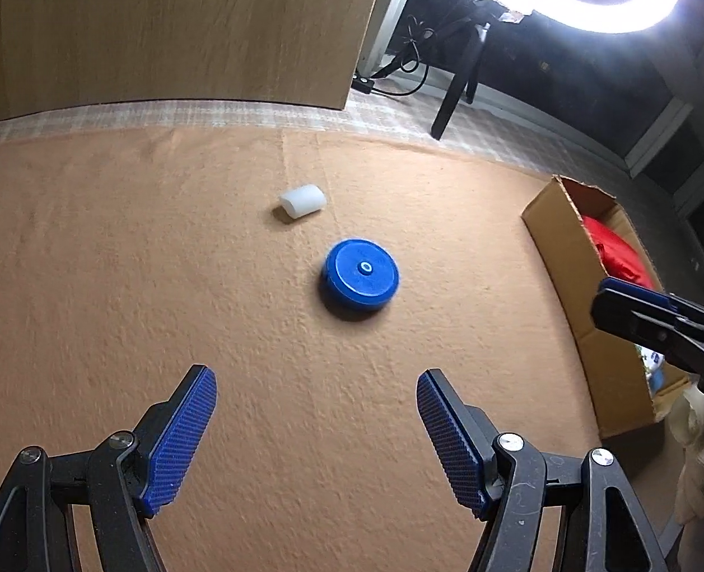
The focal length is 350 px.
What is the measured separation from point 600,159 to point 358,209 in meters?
0.782

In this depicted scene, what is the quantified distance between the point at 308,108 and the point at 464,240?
0.676ft

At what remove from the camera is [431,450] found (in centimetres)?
18.8

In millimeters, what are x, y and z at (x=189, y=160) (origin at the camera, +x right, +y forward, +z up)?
(-127, 236, 99)

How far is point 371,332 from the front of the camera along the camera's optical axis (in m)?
0.214

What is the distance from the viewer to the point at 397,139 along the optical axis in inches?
13.28

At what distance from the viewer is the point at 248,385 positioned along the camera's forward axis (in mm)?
174

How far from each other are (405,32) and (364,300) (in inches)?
14.32

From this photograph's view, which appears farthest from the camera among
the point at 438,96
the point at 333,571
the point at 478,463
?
the point at 438,96

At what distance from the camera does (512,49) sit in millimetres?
447

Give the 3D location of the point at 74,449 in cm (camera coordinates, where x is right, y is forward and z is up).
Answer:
(-14.1, 12.0, -8.8)

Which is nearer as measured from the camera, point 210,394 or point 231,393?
point 210,394

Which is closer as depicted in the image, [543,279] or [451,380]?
[451,380]

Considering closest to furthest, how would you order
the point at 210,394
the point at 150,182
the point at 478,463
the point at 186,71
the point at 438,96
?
the point at 478,463, the point at 210,394, the point at 150,182, the point at 186,71, the point at 438,96

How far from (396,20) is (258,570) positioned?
1.723 feet

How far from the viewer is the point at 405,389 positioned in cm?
20.3

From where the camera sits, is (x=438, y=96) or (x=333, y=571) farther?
(x=438, y=96)

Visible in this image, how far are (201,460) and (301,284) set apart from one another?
0.397 ft

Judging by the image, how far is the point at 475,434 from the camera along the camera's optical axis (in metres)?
0.082

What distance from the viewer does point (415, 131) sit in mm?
365

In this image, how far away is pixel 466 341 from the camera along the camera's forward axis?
23.6 centimetres

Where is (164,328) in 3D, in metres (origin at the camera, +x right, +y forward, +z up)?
(-0.105, 0.172, -0.024)

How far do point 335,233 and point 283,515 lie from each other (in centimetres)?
18.6
